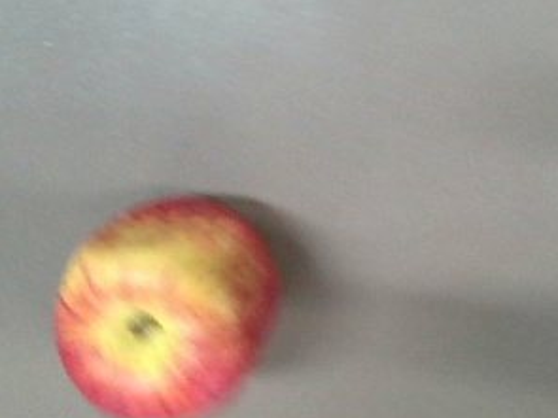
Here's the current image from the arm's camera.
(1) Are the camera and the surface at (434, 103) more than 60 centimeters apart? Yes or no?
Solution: No.
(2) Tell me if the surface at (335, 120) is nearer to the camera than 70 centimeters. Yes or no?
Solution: Yes.
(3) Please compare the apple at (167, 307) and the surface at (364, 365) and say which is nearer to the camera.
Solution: The apple at (167, 307).
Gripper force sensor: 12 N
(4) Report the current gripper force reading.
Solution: The gripper force sensor reads 12 N.
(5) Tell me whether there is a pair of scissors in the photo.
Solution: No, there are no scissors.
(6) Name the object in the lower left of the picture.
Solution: It is a red and yellow apple.
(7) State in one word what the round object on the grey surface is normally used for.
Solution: Eating
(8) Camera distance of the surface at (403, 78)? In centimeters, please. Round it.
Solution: 26 centimeters.
